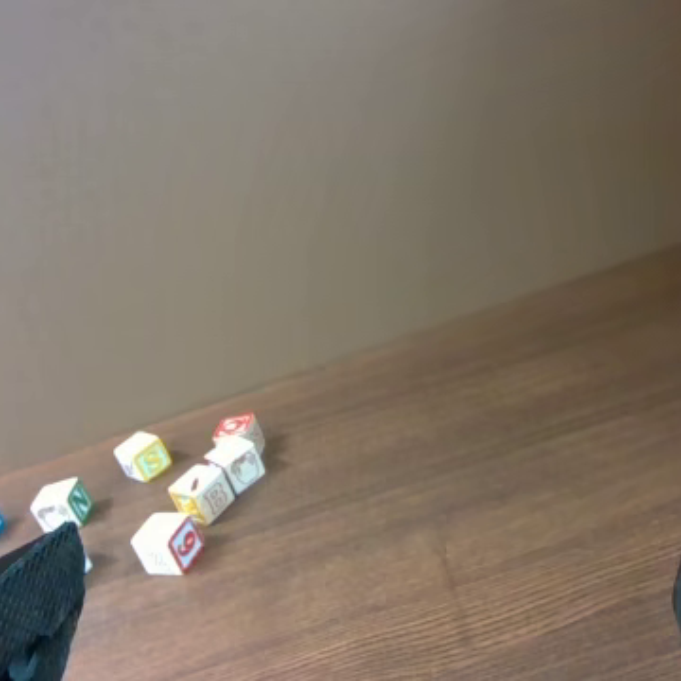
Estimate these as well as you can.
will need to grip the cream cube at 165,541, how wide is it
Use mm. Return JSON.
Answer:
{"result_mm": 46}
